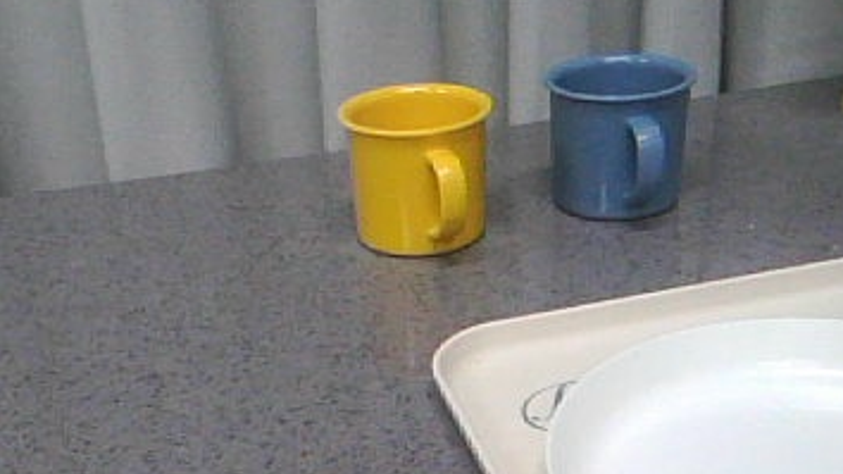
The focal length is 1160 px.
I'm about to grab the yellow mug. How wide is it?
Answer:
approx. 6.8 centimeters
Estimate depth: the yellow mug.
Answer:
approx. 55.9 centimeters
